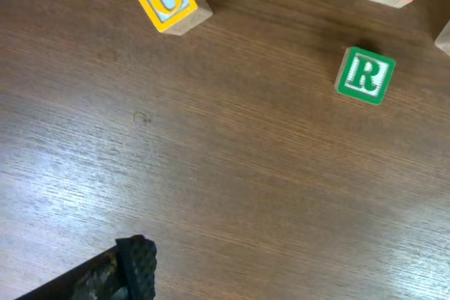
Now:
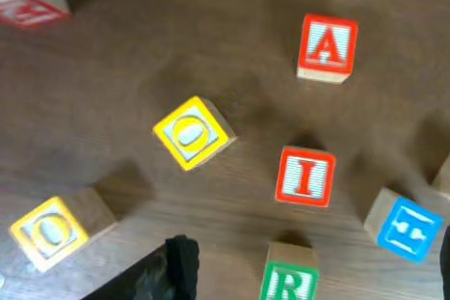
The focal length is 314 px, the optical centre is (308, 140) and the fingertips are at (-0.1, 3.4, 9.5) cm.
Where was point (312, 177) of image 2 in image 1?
out of view
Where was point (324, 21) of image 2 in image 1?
out of view
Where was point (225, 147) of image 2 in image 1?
out of view
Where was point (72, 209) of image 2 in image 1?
out of view
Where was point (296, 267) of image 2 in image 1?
[376, 56]
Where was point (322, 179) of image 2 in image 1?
out of view
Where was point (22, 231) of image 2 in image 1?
out of view
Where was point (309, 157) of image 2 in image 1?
out of view
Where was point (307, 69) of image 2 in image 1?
out of view
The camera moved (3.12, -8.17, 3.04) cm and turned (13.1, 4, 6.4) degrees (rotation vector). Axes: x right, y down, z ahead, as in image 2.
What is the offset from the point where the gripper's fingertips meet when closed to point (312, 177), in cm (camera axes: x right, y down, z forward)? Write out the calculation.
Match in image 1: out of view, so can't triangulate
Estimated depth ≈ 17.4 cm
Right of the camera = (x − centre x) × depth / focal length = (312 − 308) × 17.4 / 314 = 0.2 cm
Down from the camera = (y − centre y) × depth / focal length = (177 − 140) × 17.4 / 314 = 2.1 cm
Offset = (right, down, depth) − fingertips = (0.2, 2.1, 17.4) − (-0.1, 3.4, 9.5) = (0.3, -1.3, 7.9) cm
Is that point where the fingertips would close? no
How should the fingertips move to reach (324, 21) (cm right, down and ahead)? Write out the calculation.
Match in image 1: out of view, so can't triangulate
Estimated depth ≈ 17.1 cm
Right of the camera = (x − centre x) × depth / focal length = (324 − 308) × 17.1 / 314 = 0.9 cm
Down from the camera = (y − centre y) × depth / focal length = (21 − 140) × 17.1 / 314 = -6.5 cm
Offset = (right, down, depth) − fingertips = (0.9, -6.5, 17.1) − (-0.1, 3.4, 9.5) = (1.0, -9.9, 7.6) cm
Is that point where the fingertips would close? no
